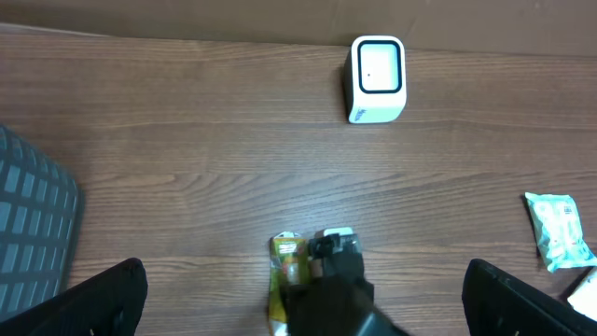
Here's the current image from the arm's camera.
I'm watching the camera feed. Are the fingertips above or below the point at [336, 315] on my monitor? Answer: above
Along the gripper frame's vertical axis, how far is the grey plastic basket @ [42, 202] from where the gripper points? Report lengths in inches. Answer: down: 4.2 inches
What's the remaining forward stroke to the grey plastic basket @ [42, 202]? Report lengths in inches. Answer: 8.3 inches
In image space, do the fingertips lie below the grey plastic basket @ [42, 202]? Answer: yes
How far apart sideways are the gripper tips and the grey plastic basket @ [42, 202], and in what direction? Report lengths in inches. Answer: left: 11.2 inches
